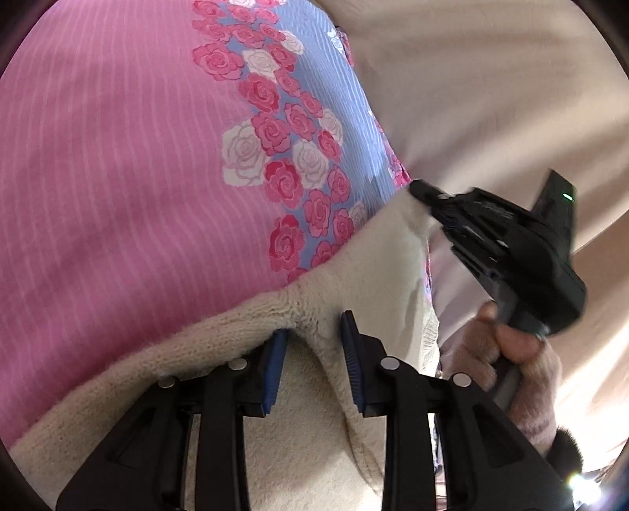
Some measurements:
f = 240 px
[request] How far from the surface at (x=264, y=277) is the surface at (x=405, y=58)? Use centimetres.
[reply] 37.7cm.
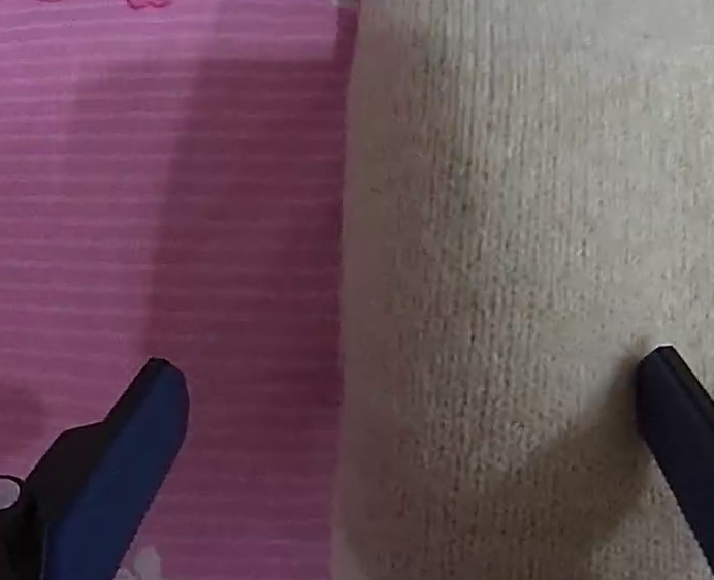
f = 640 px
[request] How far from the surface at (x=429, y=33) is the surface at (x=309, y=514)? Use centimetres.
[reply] 12.7cm.
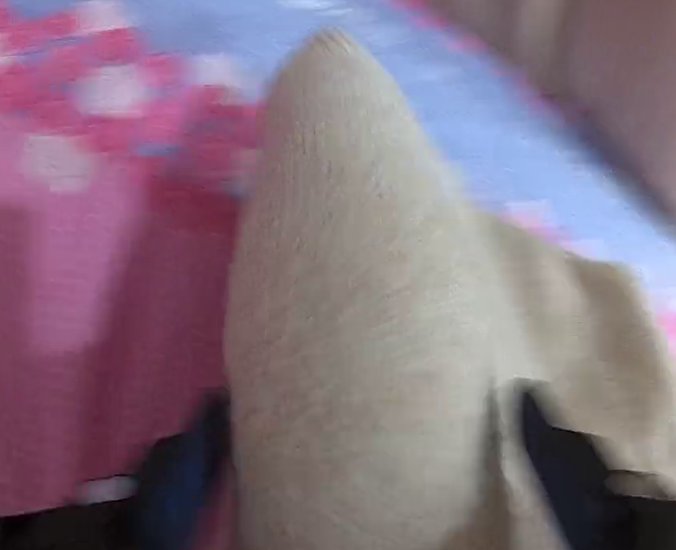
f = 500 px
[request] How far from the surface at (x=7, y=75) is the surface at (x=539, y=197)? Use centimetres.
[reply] 41.3cm.
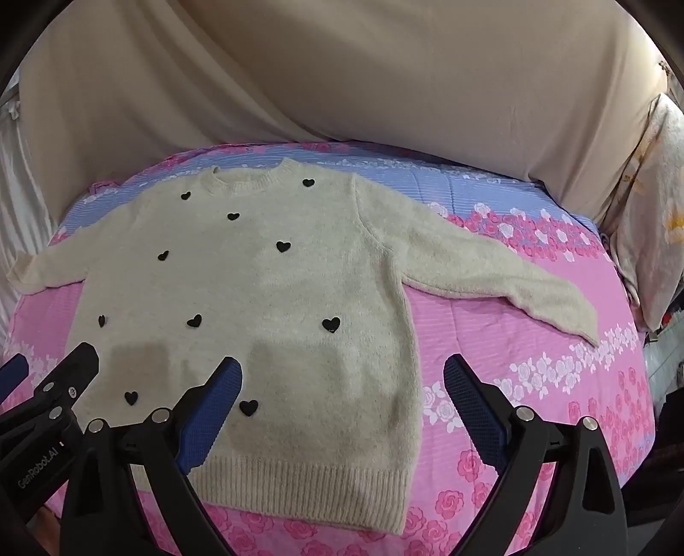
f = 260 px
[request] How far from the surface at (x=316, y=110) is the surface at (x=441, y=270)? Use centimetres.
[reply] 38.4cm.
